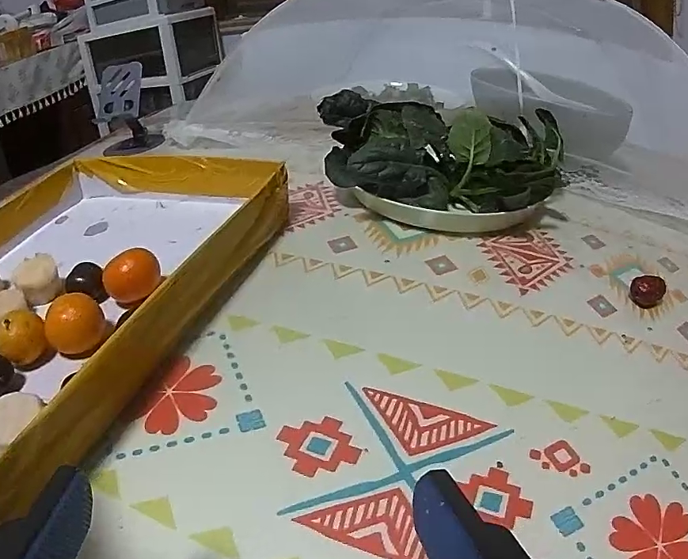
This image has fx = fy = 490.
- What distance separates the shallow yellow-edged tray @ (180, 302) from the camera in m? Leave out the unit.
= 0.244
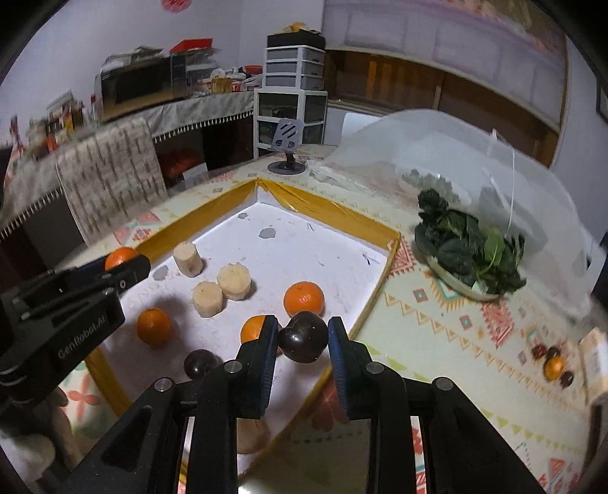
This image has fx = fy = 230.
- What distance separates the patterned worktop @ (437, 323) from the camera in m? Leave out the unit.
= 0.222
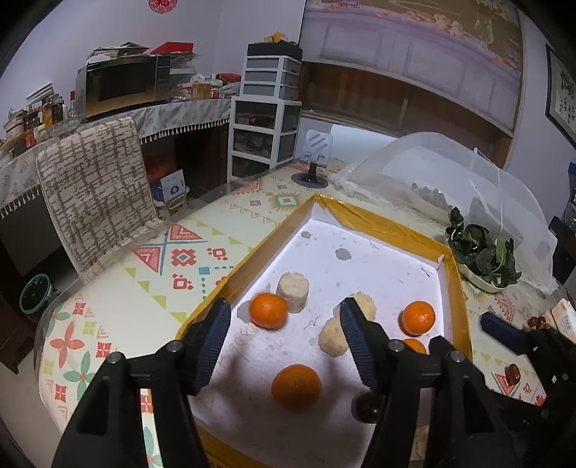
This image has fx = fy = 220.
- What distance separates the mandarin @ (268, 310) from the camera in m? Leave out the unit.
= 0.170
